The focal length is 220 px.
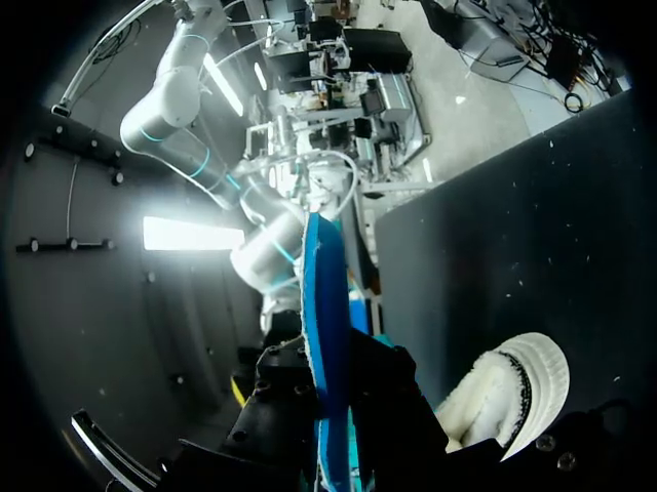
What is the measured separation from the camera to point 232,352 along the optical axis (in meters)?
3.716

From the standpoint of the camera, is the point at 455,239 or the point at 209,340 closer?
the point at 455,239

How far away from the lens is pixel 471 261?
0.617 feet

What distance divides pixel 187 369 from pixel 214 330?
1.012 m

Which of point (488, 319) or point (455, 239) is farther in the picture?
point (455, 239)

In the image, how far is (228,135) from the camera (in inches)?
150.25

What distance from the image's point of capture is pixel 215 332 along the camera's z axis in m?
3.323

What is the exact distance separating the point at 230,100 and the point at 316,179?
2503mm

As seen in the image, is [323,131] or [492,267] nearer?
[492,267]

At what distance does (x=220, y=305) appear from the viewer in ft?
11.986

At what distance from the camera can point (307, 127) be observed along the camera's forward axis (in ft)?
5.886

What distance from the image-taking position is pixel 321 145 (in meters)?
3.429

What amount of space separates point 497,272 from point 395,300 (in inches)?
14.92

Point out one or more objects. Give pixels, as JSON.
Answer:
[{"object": "shoe", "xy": [513, 387]}]

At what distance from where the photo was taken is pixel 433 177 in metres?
1.539

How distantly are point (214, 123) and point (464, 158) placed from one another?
171.59 inches

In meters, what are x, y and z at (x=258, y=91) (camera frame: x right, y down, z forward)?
(-1.978, -4.187, 4.262)

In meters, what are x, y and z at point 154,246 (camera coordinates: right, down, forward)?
(-1.575, -0.049, 1.422)
